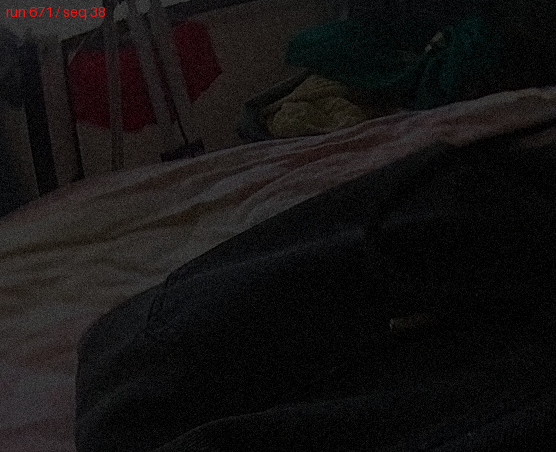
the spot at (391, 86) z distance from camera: 1.63m.
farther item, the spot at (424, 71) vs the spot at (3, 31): The spot at (3, 31).
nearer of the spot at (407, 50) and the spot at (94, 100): The spot at (94, 100).
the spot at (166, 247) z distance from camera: 0.60m.
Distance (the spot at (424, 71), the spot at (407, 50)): 0.23m.
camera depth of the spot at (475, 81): 1.52m.
